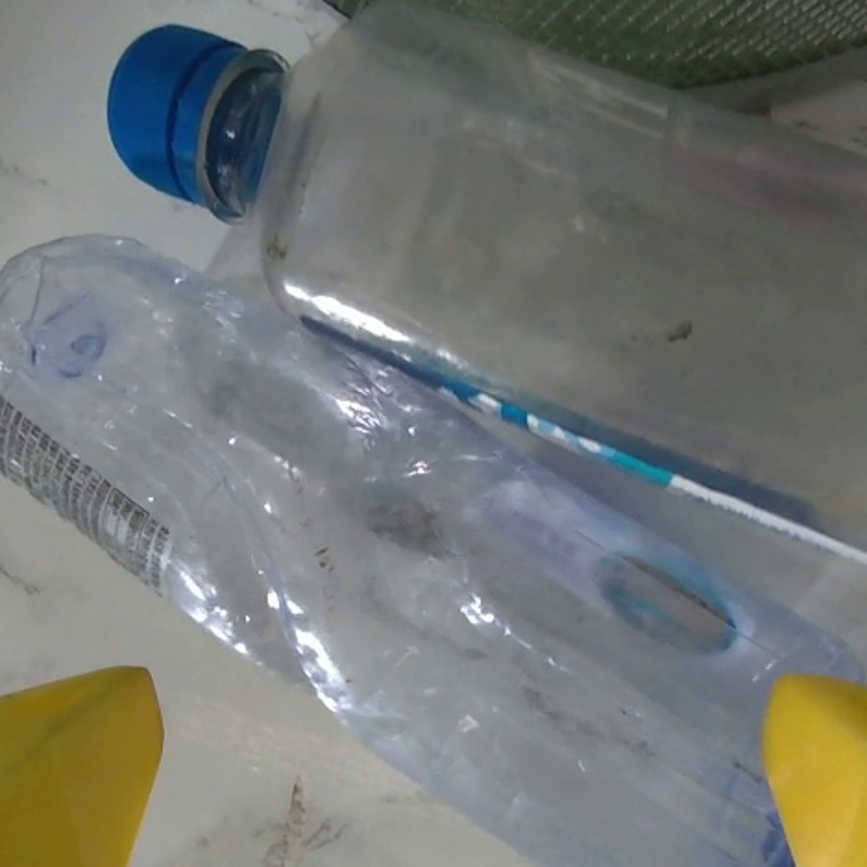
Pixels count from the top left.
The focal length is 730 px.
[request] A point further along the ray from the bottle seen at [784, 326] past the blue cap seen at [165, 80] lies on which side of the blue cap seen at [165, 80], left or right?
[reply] left
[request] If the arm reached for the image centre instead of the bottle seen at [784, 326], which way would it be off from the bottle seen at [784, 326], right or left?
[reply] left
